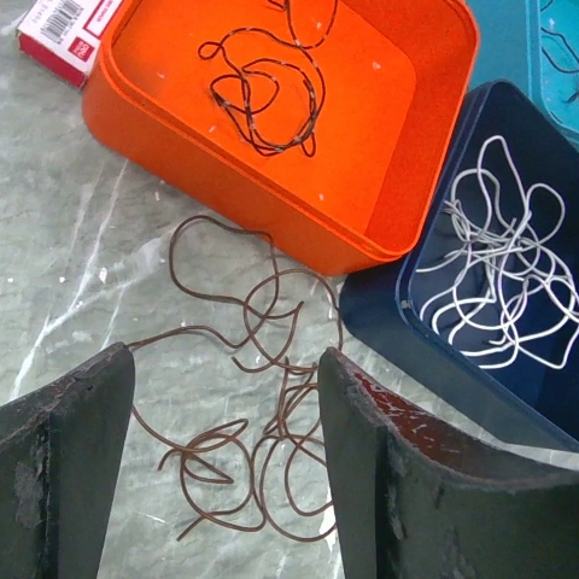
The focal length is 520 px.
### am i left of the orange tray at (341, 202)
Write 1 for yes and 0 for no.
1

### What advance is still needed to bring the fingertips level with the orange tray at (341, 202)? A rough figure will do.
7 inches

